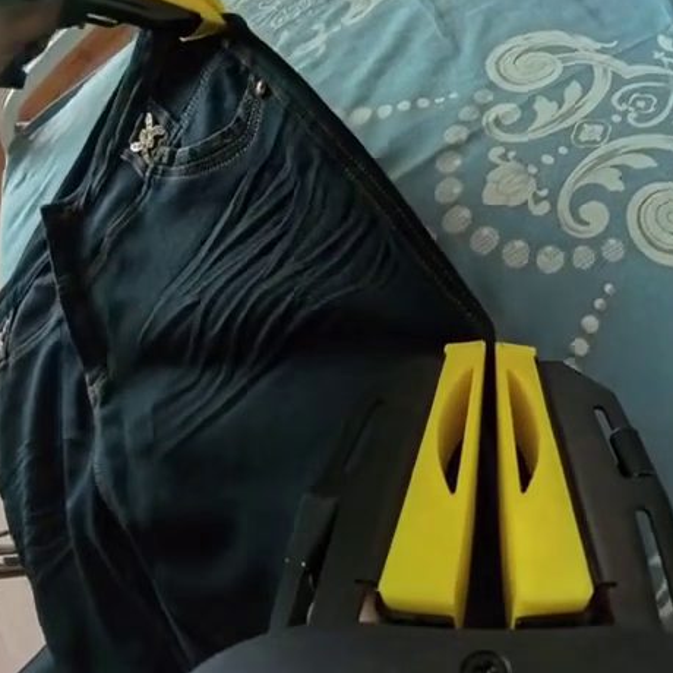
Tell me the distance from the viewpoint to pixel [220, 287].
Its depth is about 11.4 inches.

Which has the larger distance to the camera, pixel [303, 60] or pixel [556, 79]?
Pixel [303, 60] is farther.

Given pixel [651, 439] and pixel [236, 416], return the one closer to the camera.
Pixel [651, 439] is closest.

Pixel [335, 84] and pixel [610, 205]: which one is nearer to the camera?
I'd say pixel [610, 205].

